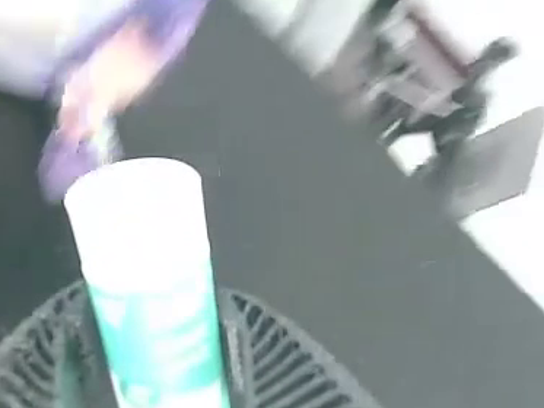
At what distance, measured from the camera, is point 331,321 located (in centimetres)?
38.4

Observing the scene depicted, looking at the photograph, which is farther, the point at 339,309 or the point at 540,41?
the point at 540,41

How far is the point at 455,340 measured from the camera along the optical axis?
16.99 inches

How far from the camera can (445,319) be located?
1.423 ft

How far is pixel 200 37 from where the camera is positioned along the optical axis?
16.17 inches

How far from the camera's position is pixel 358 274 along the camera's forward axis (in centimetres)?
40.9

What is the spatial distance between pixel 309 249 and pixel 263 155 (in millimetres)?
64

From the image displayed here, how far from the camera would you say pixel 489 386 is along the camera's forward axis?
16.98 inches

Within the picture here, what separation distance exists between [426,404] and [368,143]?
0.172 metres

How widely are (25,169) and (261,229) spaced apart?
5.36 inches

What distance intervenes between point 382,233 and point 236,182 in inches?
4.28

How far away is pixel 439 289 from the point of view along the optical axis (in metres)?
0.442

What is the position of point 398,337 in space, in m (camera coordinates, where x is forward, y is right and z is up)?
(0.407, 0.076, -0.081)

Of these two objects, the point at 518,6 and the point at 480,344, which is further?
the point at 518,6

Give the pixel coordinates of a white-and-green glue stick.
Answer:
(145,239)

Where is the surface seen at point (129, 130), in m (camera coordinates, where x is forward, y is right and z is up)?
(0.356, -0.078, 0.040)

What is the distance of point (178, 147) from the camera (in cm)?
37.0
